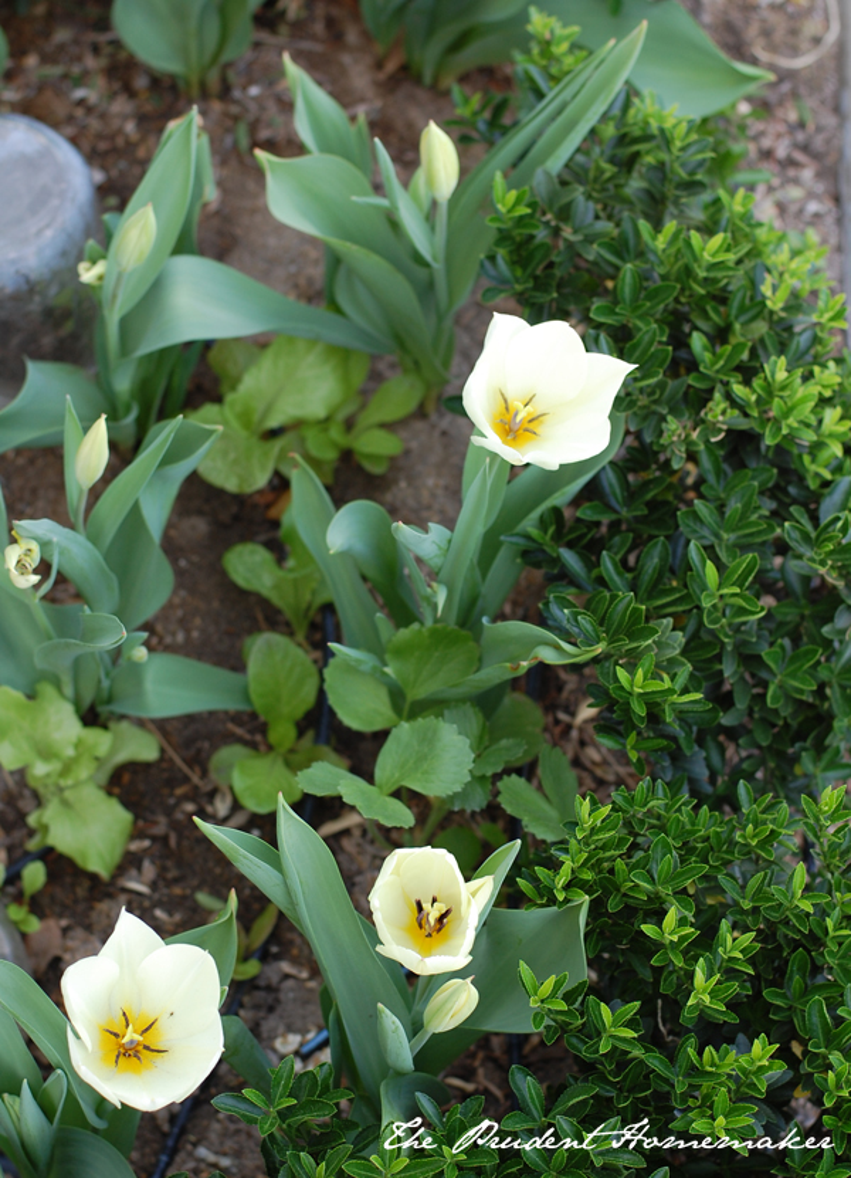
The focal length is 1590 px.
**Estimate depth: the white tulip flower at pixel (143, 1018). Answer in centimetres. Tell me briefly.**
I'd say 59.9 cm.

**Report the point-to-point distance between the green leafy plant at pixel (417, 223) and the broad green leaf at pixel (338, 943). Answer in centimetres. Tell me briefly.**
roughly 35.9 cm

**i need the depth for the lettuce plant at pixel (298, 412)
Answer in centimetres. Tell me briefly.**
The lettuce plant at pixel (298, 412) sits about 88.5 cm away.

**Find out if the green leafy plant at pixel (417, 223) is farther than 50 cm from the camera**
yes

